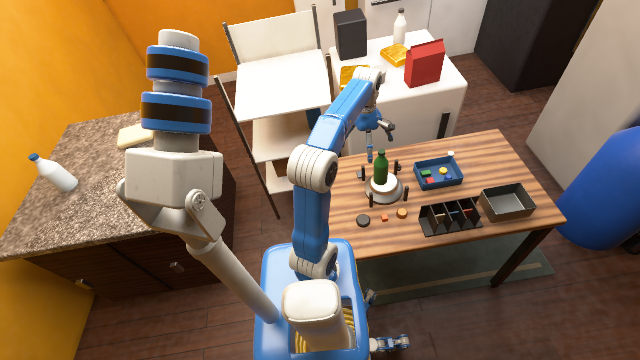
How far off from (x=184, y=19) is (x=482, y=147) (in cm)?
329.6

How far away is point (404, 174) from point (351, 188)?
11.37 inches

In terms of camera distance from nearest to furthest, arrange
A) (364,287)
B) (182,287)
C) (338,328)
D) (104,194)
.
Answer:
(338,328), (104,194), (364,287), (182,287)

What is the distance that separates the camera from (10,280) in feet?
5.763

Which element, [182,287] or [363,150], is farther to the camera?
[182,287]

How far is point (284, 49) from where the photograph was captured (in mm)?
2056

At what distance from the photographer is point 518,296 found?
1.946 metres

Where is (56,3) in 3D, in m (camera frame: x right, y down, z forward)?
(-2.140, -1.433, 2.477)

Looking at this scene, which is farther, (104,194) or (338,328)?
(104,194)

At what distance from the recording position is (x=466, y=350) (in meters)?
1.802

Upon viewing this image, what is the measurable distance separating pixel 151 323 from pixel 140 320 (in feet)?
0.309

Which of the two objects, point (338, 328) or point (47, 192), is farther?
point (47, 192)

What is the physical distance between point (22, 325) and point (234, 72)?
3110mm

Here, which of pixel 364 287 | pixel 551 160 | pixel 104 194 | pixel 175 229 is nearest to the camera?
pixel 175 229

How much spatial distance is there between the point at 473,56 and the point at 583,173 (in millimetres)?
2214

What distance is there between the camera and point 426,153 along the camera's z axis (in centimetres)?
166.9

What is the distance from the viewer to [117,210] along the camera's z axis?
163.3 cm

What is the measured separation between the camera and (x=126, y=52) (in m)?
3.338

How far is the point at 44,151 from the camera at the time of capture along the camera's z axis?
2.125 meters

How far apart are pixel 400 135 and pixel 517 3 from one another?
2.042m

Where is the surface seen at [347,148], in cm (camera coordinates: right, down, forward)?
(18.3, -20.9, 202.6)

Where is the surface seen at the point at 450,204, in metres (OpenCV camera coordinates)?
(0.579, 0.109, 1.354)

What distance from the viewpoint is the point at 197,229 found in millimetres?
477
